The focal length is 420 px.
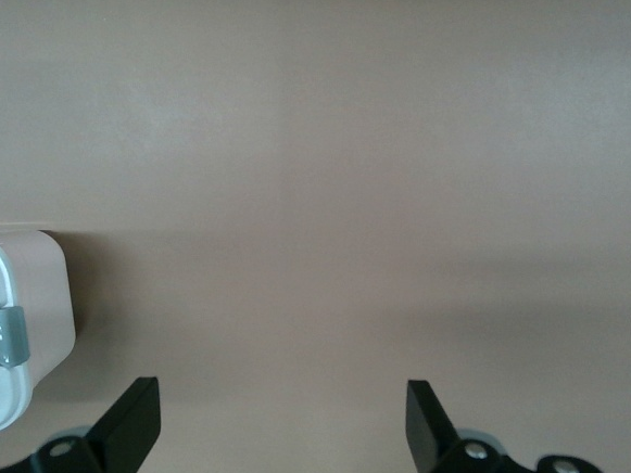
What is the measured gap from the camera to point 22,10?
1.744ft

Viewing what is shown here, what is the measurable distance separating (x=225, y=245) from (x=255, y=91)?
8.15 inches

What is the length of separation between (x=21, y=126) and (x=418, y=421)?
63.5 cm

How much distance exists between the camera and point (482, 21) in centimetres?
51.7

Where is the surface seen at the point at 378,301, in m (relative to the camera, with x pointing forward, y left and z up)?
(0.580, -0.087, -0.089)

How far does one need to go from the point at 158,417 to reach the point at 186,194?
17.04 inches

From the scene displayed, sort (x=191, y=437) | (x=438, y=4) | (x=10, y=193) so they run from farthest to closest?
(x=191, y=437), (x=10, y=193), (x=438, y=4)

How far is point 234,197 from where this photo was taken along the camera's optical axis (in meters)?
0.563

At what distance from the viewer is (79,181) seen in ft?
1.857

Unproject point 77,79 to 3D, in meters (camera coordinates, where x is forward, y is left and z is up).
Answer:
(0.544, 0.310, 0.205)

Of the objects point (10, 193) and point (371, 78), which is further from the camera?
point (10, 193)

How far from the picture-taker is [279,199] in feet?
1.842

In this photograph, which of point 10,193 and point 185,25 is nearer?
point 185,25

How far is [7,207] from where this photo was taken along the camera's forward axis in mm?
575

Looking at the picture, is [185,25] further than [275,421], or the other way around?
[275,421]

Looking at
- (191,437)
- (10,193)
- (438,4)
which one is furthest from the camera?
(191,437)

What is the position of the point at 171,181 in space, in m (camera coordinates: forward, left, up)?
(0.563, 0.193, 0.073)

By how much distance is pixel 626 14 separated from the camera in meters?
0.510

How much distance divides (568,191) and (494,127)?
0.428 feet

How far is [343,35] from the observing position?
0.525m

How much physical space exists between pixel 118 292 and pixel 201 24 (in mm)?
377

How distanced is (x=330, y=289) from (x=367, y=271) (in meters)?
0.056

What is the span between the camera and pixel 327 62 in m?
0.531
